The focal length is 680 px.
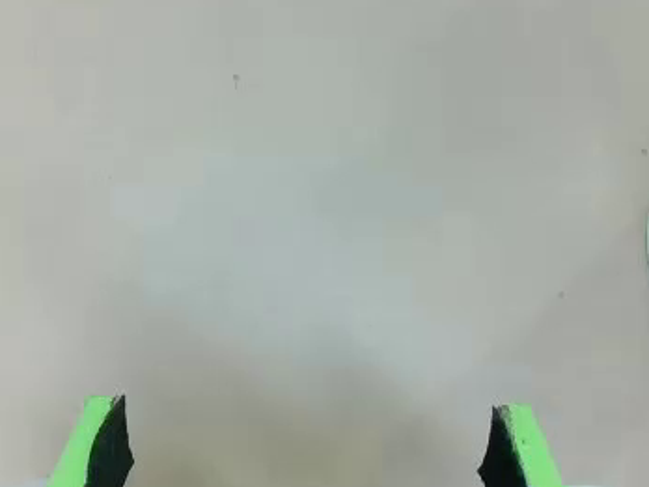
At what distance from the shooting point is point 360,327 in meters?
0.249

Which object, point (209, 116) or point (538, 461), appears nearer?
point (538, 461)

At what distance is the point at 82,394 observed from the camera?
239 mm

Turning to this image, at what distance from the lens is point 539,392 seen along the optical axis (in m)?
0.252

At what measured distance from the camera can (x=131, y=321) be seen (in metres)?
0.243

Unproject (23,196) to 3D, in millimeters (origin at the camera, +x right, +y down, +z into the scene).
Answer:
(-116, -17, 244)

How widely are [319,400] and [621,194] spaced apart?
14.7 centimetres

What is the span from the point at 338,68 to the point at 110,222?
0.348ft

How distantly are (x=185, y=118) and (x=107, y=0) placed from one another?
2.44 inches

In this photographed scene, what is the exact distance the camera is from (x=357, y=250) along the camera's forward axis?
0.828 ft

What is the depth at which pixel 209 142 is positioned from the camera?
0.252 m

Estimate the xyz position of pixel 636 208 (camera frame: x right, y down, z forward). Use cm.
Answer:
(13.0, -1.3, 26.3)

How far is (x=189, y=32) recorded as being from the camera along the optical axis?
25.6 cm

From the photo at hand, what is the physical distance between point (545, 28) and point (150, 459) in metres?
0.233

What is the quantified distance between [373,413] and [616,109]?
15.9 cm

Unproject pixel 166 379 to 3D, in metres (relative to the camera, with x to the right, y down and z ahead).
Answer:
(-0.057, 0.050, 0.242)

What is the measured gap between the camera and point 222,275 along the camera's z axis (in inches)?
9.74

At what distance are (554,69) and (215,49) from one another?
13.9cm

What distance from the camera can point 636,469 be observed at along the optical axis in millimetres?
252

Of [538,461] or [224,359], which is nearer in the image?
[538,461]
